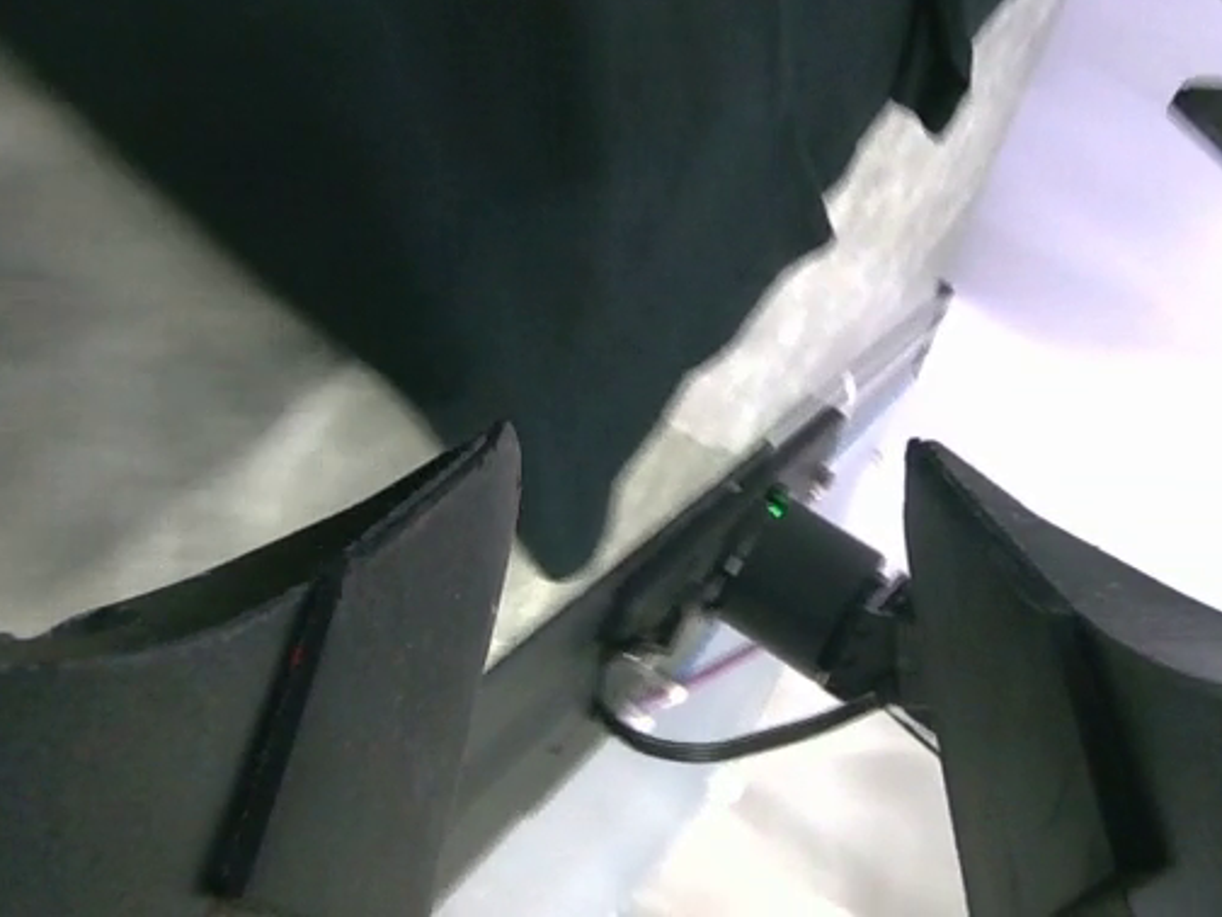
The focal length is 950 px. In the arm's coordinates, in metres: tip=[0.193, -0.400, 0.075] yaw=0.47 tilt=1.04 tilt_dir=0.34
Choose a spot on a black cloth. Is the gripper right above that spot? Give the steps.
Black cloth: pixel (510, 49)
Spot straight below the gripper: (434, 301)
Offset right in the picture ≈ 0.032 m
Offset up in the picture ≈ 0.032 m
Picture right, in the arm's axes = (cos(yaw), sin(yaw)) = (cos(0.47), sin(0.47)) = (0.892, 0.453)
Picture up, in the arm's axes = (-sin(yaw), cos(yaw)) = (-0.453, 0.892)
Move = offset right * picture right + offset up * picture up = 0.032 * (0.892, 0.453) + 0.032 * (-0.453, 0.892) = (0.014, 0.043) m
Target = tip + move = (0.193, -0.400) + (0.014, 0.043) = (0.207, -0.357) m
Length of the move = sqrt(0.014^2 + 0.043^2) = 0.045 m
Lined up (within 0.02 m)? 0.045 >= 0.02, so no
